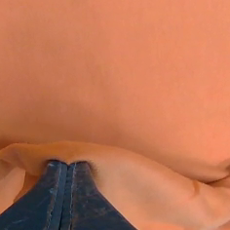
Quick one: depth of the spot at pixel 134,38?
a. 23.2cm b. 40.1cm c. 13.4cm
a
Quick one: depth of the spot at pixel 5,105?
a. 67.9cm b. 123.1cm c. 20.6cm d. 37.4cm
c
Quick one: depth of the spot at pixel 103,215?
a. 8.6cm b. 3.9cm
a
